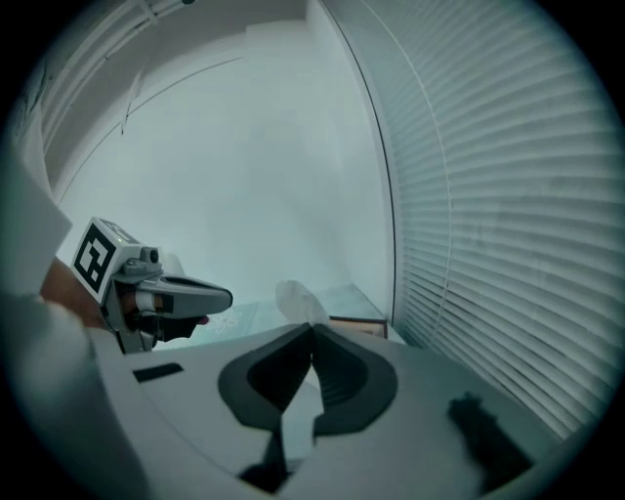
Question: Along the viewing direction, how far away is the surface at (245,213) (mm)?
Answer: 595

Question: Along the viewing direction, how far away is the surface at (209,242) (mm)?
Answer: 592

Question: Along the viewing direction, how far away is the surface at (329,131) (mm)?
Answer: 573

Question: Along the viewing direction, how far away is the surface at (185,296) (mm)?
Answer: 120

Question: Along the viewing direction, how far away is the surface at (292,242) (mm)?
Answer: 646

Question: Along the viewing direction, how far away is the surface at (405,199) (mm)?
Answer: 329

